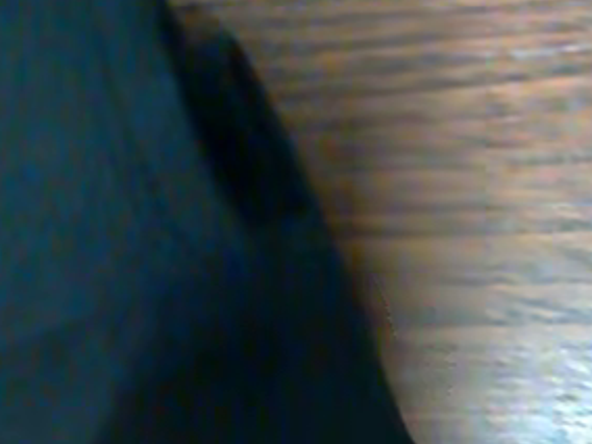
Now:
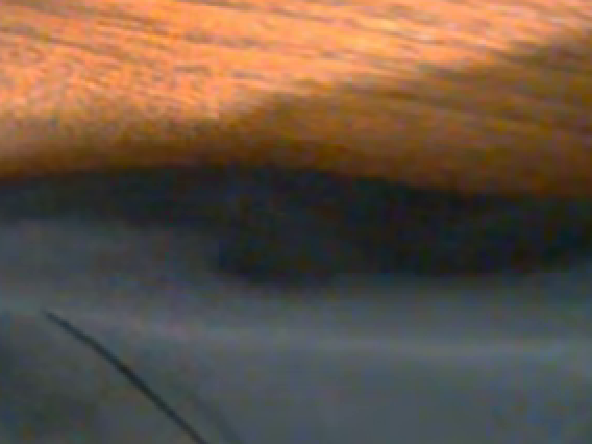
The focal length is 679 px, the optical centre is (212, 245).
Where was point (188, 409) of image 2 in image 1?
out of view
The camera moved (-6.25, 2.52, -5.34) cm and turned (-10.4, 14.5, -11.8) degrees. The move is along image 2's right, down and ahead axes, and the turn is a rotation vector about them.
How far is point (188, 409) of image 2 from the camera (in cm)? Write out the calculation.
Same point in image 1: out of view, so can't triangulate
Depth by eye: about 17.1 cm
